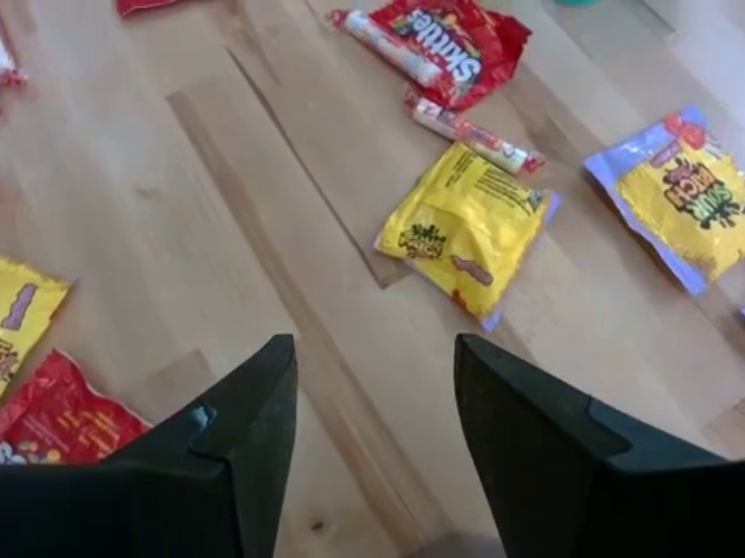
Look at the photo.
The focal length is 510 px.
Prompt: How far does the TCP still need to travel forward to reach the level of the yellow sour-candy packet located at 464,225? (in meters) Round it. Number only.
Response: 0.13

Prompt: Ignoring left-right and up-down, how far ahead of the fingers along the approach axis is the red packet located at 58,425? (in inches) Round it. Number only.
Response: 3

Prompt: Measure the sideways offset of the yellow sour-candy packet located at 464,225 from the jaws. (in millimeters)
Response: 46 right

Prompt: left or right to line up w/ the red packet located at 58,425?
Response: left

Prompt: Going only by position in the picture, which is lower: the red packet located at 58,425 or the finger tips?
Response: the red packet located at 58,425

